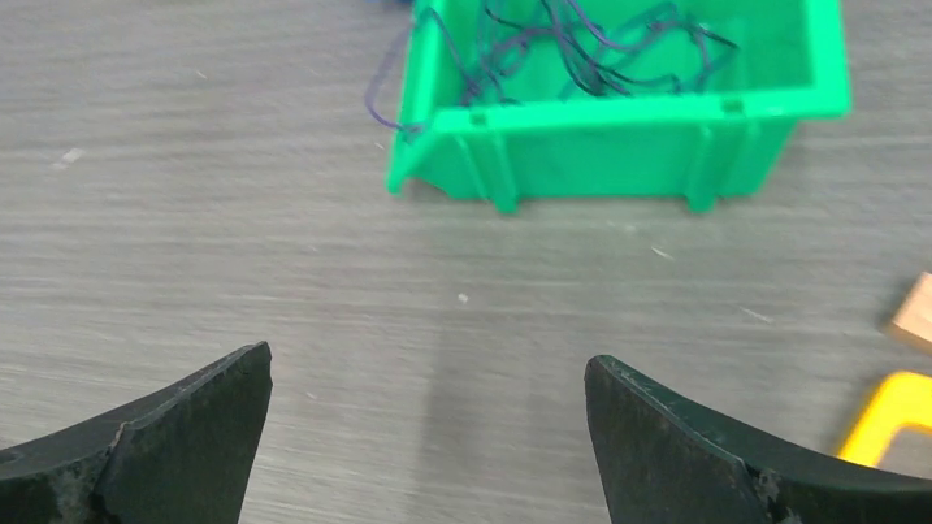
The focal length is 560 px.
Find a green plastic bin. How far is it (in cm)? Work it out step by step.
Pixel: (645, 146)
Opposite edges: (402, 101), (849, 96)
Size in the image = √((849 - 402)² + (101 - 96)²) = 447 px
Actual size ≈ 18.1 cm
Distance = focal length × actual size / size in the image = 560 × 18.1 / 447 = 22.7 cm
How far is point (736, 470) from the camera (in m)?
0.08
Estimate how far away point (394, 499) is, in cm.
25.9
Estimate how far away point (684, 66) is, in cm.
28.4
